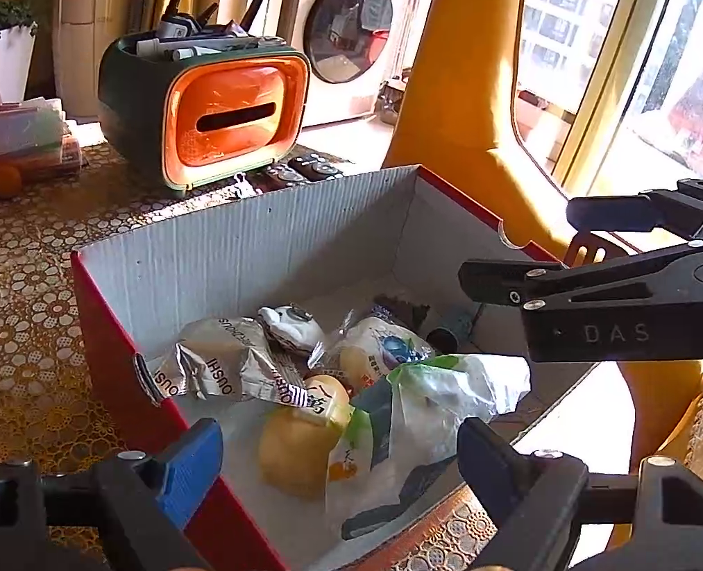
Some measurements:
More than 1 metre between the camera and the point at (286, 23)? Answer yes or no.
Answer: yes
